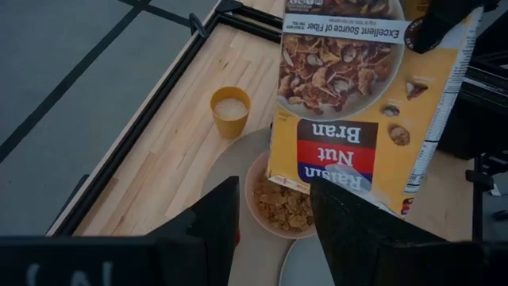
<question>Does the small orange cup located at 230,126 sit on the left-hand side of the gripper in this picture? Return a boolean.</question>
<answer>True</answer>
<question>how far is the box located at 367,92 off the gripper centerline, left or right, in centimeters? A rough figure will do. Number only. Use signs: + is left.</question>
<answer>-13</answer>
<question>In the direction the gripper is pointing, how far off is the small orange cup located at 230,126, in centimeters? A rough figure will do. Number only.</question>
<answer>39</answer>
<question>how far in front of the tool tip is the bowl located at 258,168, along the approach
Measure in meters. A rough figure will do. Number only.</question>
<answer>0.35</answer>
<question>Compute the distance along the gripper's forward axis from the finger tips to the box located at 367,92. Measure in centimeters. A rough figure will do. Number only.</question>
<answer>23</answer>
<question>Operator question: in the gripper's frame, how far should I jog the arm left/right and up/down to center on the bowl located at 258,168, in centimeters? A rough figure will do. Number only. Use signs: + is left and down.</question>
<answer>1, 15</answer>
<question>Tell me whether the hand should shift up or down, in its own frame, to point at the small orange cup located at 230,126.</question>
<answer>down</answer>
